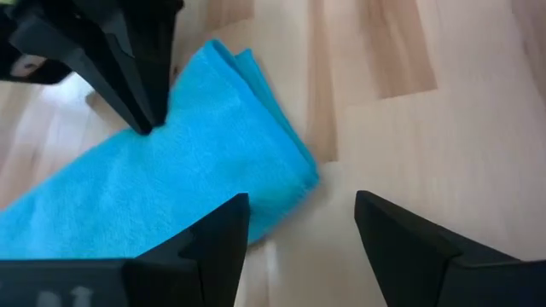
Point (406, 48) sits 12.3 centimetres from the camera.
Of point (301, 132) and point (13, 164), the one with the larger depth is point (13, 164).
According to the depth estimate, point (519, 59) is 10.4 centimetres from the camera.
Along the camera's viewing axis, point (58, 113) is 21.5 centimetres out.
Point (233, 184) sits 12.8 centimetres from the camera.
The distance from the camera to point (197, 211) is 13.1 centimetres.
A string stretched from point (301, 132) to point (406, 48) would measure 6.0 centimetres.
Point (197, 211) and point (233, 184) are 2.2 centimetres apart.
